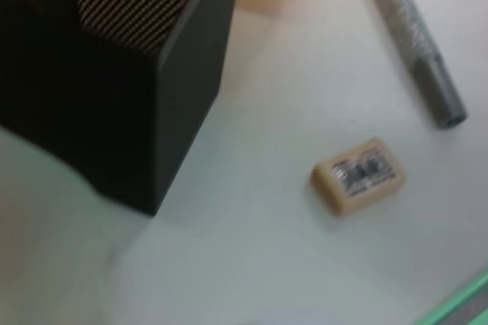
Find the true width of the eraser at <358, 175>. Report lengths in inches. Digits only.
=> 0.9
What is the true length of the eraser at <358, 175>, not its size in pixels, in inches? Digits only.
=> 1.4
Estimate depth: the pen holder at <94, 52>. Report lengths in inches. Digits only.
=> 7.3
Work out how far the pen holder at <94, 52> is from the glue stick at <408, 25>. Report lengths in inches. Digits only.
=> 7.3
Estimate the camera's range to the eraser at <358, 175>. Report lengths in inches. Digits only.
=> 10.7
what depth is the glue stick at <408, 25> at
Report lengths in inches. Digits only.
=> 12.2
